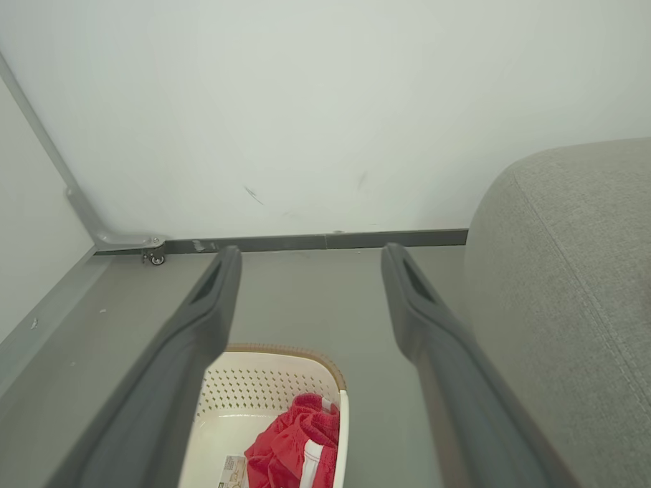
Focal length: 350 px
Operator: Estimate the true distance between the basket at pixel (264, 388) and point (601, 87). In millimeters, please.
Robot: ~756 mm.
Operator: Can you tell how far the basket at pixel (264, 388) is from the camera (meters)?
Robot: ~0.561 m.
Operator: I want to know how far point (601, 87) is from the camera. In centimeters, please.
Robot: ~64.7 cm.
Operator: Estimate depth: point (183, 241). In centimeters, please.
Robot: ~96.3 cm.
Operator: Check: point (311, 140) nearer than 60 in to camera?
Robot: Yes.
